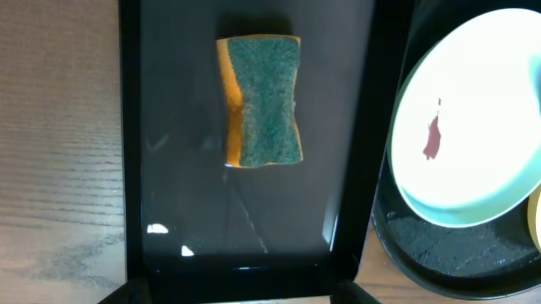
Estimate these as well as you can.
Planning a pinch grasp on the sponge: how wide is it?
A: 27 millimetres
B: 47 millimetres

B

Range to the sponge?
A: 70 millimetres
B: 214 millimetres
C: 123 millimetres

B

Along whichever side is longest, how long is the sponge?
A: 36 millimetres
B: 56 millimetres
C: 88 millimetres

C

